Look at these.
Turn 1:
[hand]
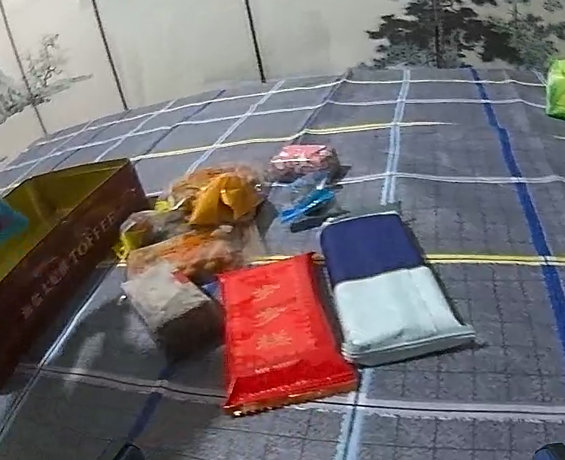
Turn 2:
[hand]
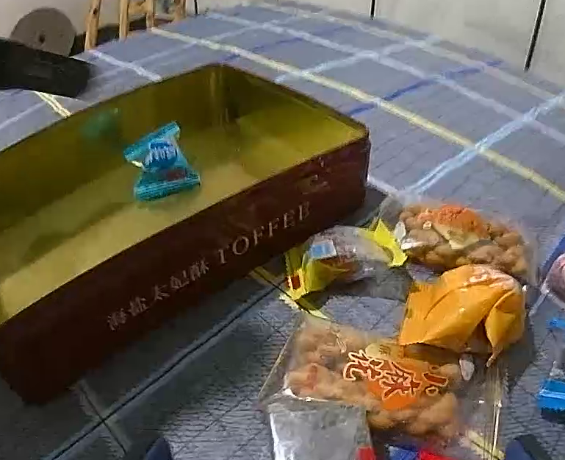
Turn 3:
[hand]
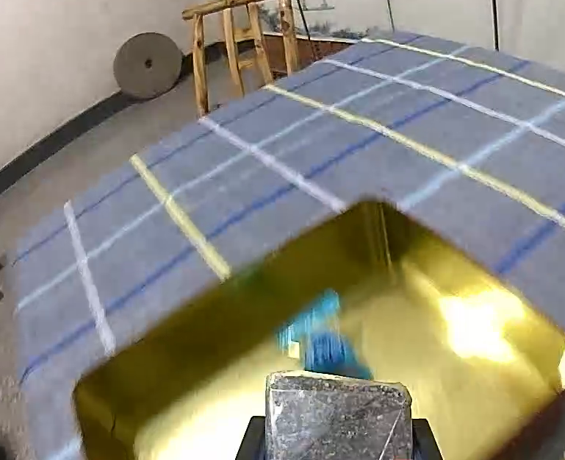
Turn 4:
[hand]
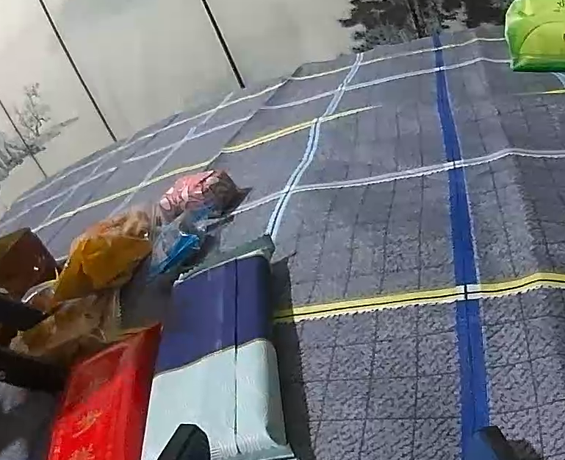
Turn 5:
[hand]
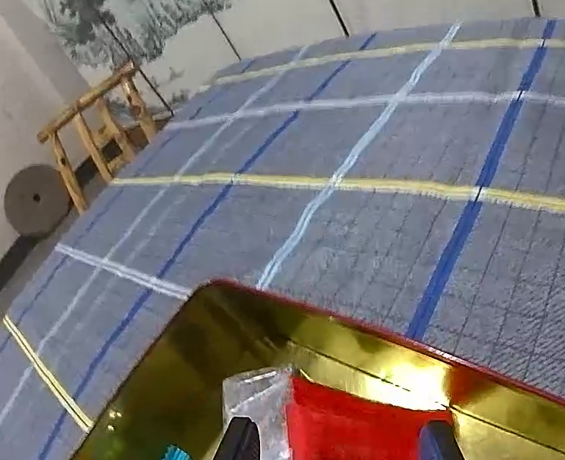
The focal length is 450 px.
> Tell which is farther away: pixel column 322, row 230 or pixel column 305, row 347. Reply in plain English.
I think pixel column 322, row 230.
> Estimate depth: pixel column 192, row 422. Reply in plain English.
About 20.5 cm from the camera.
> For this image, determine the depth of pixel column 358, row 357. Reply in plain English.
It's roughly 17.0 cm from the lens.
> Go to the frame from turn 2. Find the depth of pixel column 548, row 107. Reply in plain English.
Close to 43.4 cm.
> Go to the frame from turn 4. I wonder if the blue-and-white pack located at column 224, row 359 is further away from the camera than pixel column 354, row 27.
No
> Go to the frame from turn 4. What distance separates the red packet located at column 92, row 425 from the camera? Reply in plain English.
That's 16.8 cm.
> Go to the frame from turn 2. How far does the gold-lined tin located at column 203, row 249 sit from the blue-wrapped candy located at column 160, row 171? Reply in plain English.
Best guess: 11.0 cm.
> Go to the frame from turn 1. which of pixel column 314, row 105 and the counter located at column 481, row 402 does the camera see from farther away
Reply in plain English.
It's pixel column 314, row 105.
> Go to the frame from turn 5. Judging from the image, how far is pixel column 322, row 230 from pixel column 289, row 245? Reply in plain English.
Straight line: 2.2 cm.
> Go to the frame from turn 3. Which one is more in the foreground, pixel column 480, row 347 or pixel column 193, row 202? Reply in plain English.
It looks like pixel column 480, row 347 is nearer.
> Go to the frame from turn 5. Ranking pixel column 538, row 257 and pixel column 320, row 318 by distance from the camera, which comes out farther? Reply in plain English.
pixel column 538, row 257
